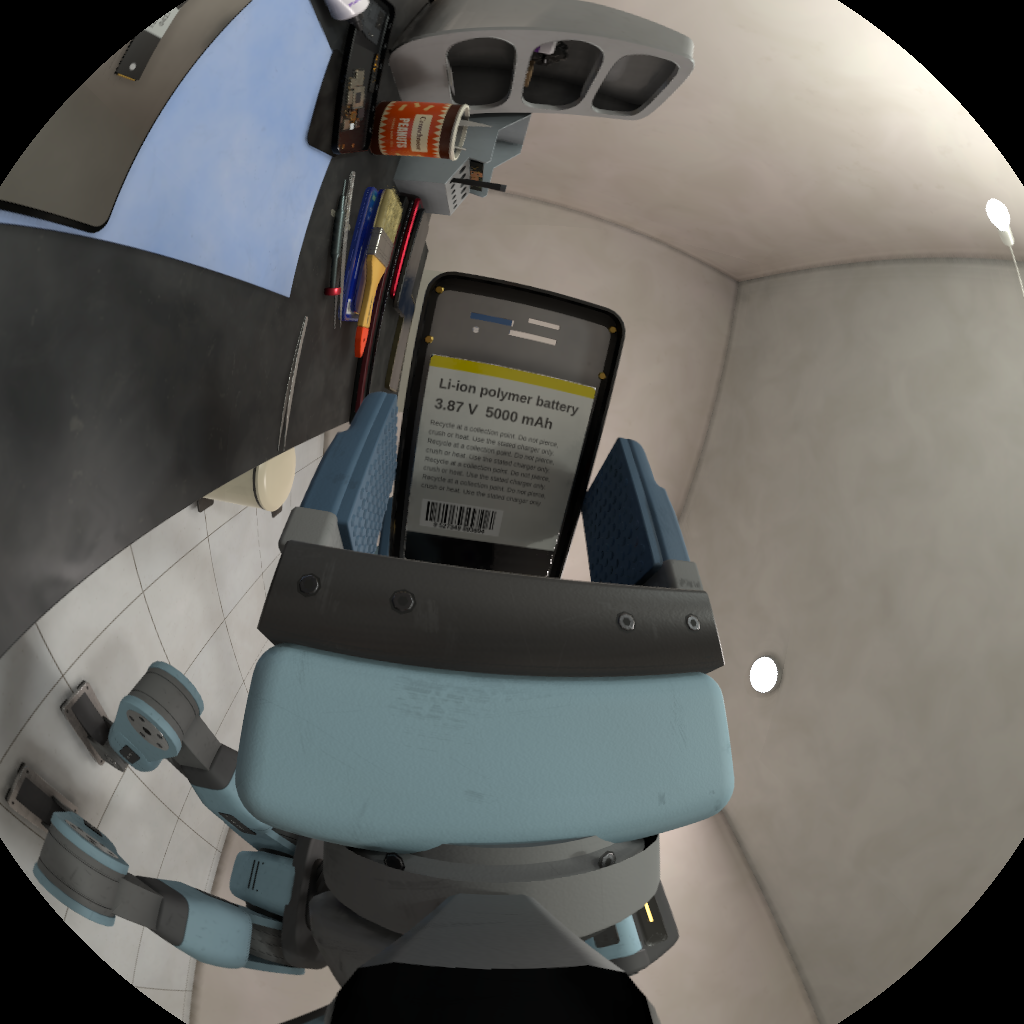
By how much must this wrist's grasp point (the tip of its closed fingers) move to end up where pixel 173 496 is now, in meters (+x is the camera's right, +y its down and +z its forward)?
(-0.180, 0.012, 0.009)

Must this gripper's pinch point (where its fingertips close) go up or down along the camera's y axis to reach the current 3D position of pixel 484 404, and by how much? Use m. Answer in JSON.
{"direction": "up", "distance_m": 0.018}

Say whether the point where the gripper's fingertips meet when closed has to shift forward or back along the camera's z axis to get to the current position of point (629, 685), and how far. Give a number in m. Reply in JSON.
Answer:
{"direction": "back", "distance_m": 0.069}

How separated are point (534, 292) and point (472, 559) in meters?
0.107

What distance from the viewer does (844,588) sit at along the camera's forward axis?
1.195m

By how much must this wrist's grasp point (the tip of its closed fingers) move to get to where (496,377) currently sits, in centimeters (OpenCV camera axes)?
(-0.1, -2.7, -0.6)

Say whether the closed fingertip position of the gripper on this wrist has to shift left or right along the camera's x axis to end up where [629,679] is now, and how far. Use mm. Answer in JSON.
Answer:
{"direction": "right", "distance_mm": 27}

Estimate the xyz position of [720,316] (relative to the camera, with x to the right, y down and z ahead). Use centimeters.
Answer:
(155.4, -145.8, 214.9)

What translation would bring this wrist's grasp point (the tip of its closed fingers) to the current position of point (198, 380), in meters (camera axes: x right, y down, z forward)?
(-0.171, -0.053, 0.012)

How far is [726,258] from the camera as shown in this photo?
1.775 meters

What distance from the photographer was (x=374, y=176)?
0.853ft

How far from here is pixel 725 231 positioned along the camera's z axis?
1.450m

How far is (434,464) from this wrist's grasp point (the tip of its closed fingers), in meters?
0.025

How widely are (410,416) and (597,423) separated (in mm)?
72

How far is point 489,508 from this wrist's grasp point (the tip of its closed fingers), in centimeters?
2.3

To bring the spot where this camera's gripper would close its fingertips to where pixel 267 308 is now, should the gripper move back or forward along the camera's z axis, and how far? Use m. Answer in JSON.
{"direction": "forward", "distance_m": 0.060}

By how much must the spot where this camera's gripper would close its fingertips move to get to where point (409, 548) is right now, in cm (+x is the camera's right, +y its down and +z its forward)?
(-3.8, 3.5, 1.4)

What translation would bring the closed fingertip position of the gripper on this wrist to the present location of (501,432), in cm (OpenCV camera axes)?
(0.0, -0.8, 0.1)

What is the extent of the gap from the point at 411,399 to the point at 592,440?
0.071 metres

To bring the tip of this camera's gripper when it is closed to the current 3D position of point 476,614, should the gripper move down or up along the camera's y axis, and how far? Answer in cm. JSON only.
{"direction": "down", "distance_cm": 3.9}
